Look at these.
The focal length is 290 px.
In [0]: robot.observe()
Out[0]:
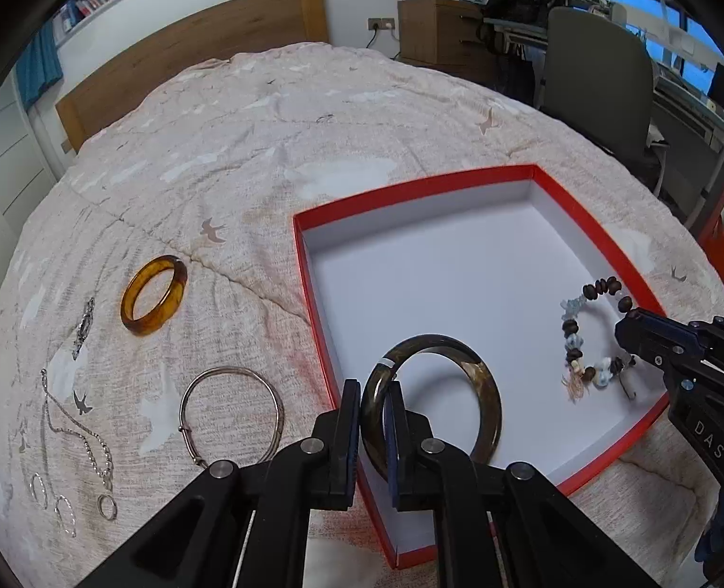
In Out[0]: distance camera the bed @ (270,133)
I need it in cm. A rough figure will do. About 40 cm.
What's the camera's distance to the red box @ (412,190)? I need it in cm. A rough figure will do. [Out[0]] About 20 cm.
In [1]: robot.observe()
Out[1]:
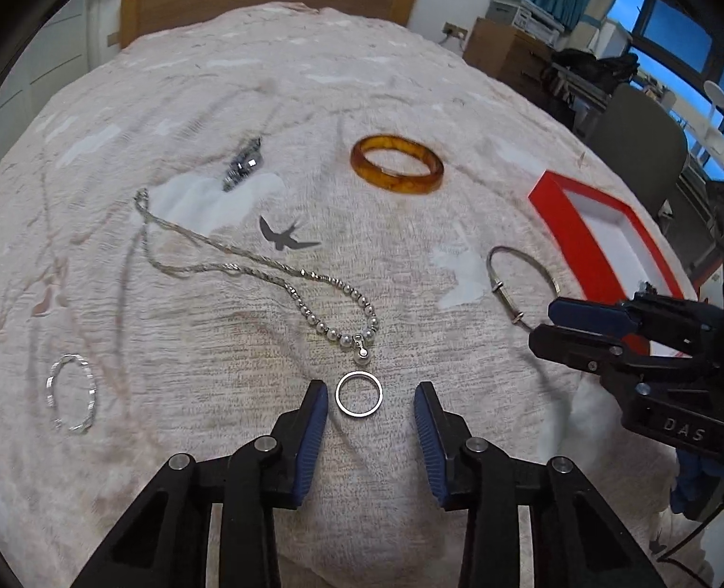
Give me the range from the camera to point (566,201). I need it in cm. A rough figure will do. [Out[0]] About 18 cm.
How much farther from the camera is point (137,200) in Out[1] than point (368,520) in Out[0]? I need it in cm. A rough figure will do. 4 cm.
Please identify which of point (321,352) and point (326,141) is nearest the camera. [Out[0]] Point (321,352).
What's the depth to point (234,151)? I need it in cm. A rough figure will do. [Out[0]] About 37 cm.
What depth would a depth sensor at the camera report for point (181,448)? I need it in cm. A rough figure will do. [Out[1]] About 9 cm.
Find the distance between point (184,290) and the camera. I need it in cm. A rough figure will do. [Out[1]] About 12 cm.
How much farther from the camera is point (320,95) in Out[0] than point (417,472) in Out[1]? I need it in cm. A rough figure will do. 41 cm.
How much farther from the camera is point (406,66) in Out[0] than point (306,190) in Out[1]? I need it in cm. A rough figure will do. 40 cm.
